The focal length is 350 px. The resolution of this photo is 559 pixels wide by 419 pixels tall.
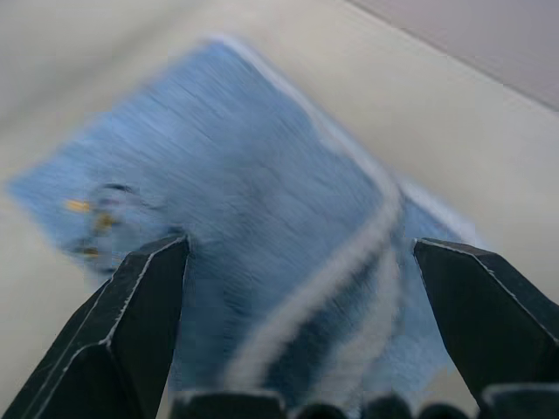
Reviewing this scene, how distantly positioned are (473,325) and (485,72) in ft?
0.648

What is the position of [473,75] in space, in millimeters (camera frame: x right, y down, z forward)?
(123, -83, 212)

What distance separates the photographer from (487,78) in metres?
0.211

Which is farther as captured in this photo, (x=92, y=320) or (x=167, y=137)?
(x=167, y=137)

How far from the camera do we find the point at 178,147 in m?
0.135

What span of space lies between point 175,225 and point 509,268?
0.313 feet

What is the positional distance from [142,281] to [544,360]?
0.075m

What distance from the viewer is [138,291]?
0.067 m

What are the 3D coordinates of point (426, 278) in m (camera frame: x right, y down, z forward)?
(0.042, 0.019, 0.095)

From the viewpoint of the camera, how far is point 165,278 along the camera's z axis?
0.267 ft

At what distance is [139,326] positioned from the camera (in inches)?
2.60

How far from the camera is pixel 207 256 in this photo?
0.111 m

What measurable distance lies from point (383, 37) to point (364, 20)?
0.75 inches

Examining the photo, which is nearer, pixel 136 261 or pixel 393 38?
pixel 136 261

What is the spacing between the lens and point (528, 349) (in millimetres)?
61

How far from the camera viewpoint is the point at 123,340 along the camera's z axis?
6.1 cm

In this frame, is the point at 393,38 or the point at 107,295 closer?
the point at 107,295

